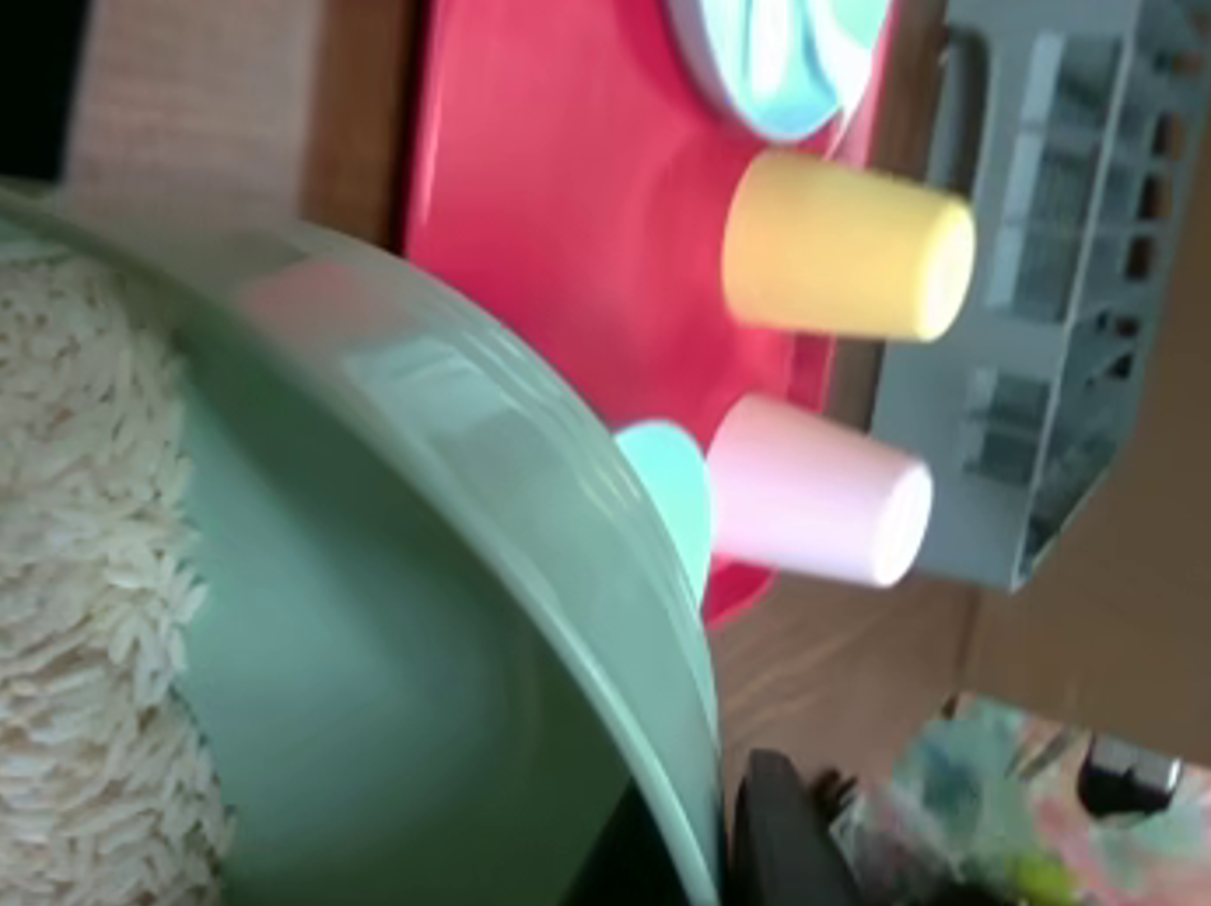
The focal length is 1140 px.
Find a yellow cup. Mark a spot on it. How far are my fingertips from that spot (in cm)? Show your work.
Where the fingertips would meet: at (715, 806), depth: about 9.5 cm
Yellow cup: at (845, 239), depth: about 42.6 cm
Ahead = object depth - fingertip depth = 42.6 - 9.5 = 33.1 cm
Right of the fingertips: about 4.5 cm
Down from the fingertips: about -9.5 cm
Straight-line distance = sqrt(ahead^2 + right^2 + down^2) = sqrt(33.1^2 + 4.5^2 + (-9.5)^2) = 34.7 cm
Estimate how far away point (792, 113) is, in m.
0.440
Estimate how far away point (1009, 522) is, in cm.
65.7
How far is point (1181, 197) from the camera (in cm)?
87.9
